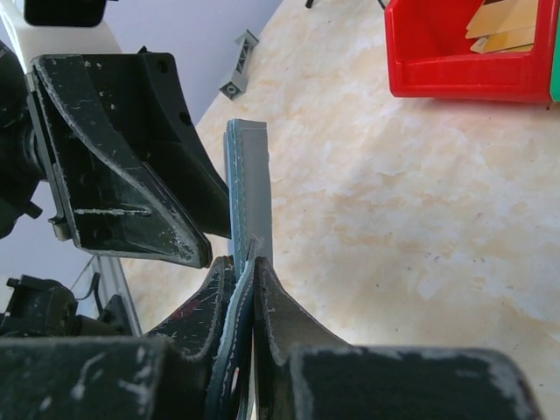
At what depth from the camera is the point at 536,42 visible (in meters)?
0.221

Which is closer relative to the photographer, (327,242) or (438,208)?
(438,208)

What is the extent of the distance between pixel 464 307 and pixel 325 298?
104 mm

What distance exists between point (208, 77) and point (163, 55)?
1.714 ft

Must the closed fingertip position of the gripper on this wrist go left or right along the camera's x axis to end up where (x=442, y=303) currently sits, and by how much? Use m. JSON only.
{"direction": "right", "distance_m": 0.115}

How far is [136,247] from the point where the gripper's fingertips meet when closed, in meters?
0.072

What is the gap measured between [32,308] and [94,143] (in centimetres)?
32.2

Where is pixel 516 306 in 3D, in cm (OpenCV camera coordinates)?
(13.0, 5.3, 21.4)

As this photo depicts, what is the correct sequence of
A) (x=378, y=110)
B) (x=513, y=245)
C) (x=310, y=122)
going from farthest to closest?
(x=310, y=122)
(x=378, y=110)
(x=513, y=245)

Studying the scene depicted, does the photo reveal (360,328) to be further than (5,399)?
Yes

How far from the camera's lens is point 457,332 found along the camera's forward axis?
228 mm

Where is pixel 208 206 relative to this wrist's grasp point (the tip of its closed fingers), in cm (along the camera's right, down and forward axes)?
(-2.5, -2.4, 5.4)

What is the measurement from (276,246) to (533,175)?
21.5cm

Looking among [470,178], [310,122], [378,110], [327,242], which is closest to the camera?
[470,178]

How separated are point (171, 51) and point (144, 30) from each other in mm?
55

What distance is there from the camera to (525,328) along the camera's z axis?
206 millimetres

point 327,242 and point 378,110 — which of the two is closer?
point 327,242

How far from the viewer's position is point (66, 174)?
18.4 cm

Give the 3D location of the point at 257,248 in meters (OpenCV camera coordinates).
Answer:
(-0.008, 0.014, 0.136)

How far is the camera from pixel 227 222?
197mm

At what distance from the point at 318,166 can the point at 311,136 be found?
4.8cm

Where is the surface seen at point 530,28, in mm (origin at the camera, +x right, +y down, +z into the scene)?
(182, -132, 285)

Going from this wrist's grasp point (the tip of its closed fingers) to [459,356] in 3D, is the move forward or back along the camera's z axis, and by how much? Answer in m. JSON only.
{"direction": "back", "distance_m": 0.114}

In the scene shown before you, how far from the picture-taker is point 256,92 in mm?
576

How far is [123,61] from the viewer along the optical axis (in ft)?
0.674

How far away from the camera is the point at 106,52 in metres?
0.208

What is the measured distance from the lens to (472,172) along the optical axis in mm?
270
